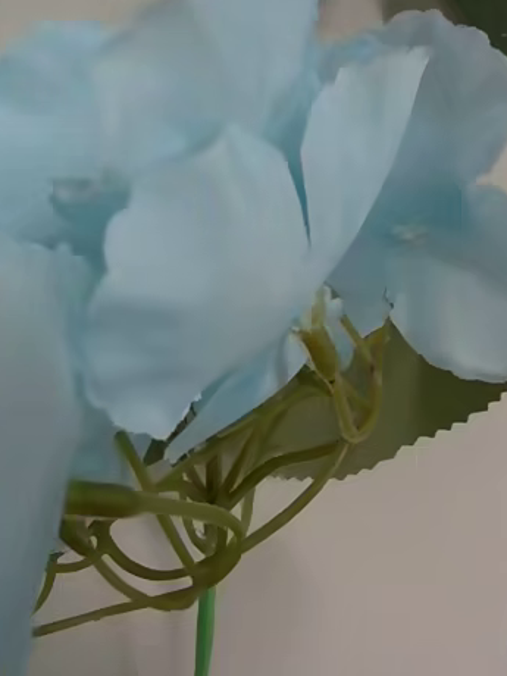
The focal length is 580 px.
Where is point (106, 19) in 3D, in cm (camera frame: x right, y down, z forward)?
(-3.3, -7.2, 12.5)

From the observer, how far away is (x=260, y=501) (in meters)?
0.172

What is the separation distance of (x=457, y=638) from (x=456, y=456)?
0.254ft

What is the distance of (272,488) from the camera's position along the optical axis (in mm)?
173

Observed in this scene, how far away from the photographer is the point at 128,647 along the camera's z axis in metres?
0.166

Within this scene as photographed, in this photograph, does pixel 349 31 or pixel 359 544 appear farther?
pixel 359 544

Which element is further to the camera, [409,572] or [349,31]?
[409,572]

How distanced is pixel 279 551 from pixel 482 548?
0.290 feet

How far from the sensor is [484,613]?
22.8cm

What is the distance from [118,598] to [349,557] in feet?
0.245

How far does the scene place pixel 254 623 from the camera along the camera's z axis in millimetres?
182

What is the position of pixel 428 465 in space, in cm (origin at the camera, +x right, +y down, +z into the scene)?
(5.9, 4.3, 19.7)

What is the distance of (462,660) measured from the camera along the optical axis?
0.228m

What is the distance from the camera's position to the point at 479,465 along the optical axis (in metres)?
0.208

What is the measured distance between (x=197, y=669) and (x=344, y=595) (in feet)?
0.174

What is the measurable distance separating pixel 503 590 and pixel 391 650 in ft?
0.176

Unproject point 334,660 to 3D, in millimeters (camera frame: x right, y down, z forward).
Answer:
(27, 109, 200)

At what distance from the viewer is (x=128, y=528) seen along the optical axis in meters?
0.155

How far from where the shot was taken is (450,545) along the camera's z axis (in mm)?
211
